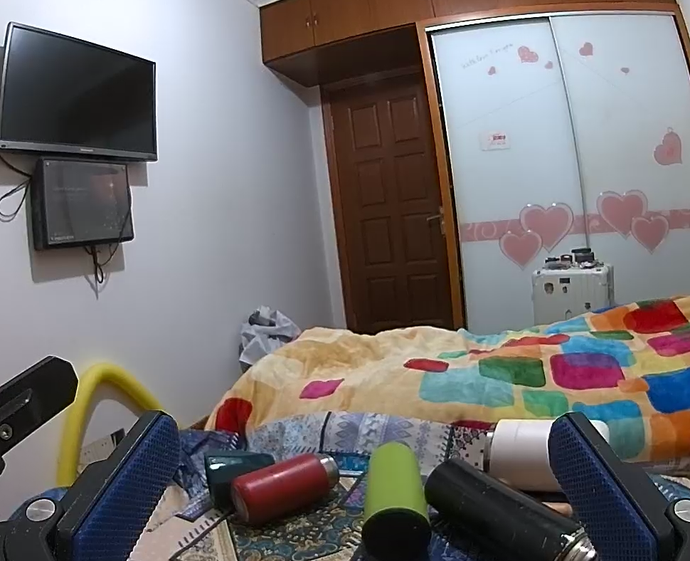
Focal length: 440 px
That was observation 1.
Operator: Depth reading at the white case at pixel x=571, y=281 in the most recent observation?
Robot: About 5.6 ft
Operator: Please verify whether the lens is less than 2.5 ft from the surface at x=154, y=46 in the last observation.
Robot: No
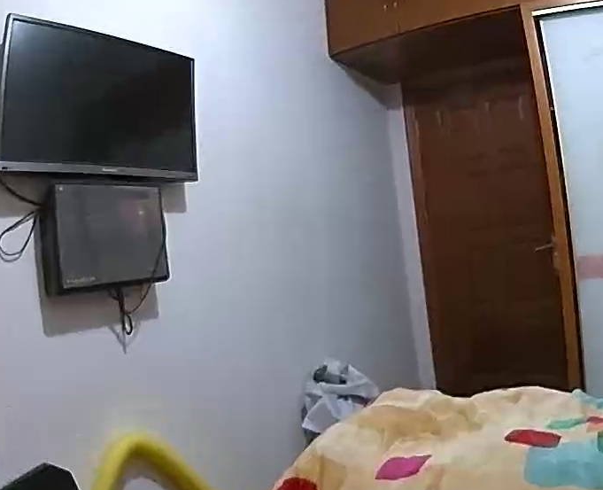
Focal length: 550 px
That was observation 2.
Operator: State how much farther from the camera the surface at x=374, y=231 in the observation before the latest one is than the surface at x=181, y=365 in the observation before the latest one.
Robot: About 4.4 ft
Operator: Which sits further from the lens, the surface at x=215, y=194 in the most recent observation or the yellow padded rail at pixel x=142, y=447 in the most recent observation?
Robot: The surface at x=215, y=194 in the most recent observation
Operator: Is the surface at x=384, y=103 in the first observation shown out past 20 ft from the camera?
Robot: No
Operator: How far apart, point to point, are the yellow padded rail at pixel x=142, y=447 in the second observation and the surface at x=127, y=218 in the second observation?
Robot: About 2.1 ft
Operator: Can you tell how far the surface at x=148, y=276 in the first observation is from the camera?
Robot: About 5.3 ft
